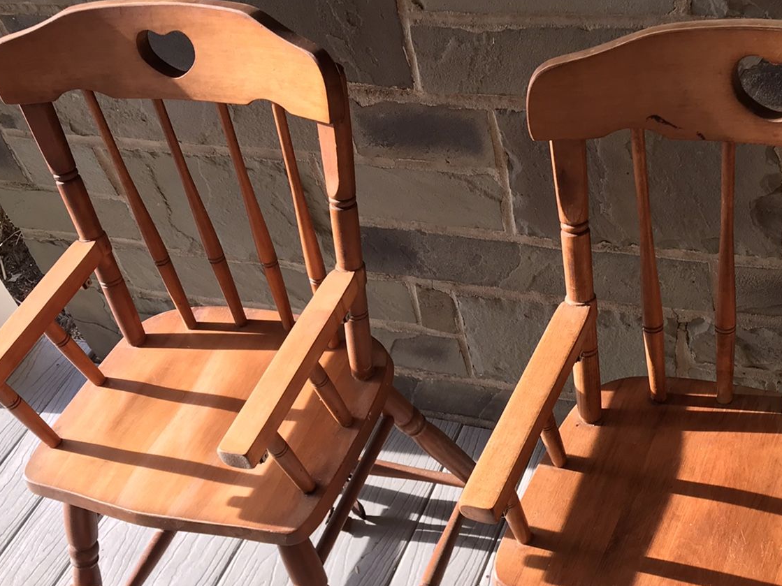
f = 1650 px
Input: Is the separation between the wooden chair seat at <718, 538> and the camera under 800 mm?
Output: No
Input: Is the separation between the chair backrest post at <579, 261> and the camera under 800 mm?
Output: No
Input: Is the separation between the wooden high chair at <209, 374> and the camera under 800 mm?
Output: No
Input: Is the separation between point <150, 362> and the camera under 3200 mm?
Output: Yes
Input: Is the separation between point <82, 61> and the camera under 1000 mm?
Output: No
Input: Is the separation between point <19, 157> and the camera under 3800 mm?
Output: Yes
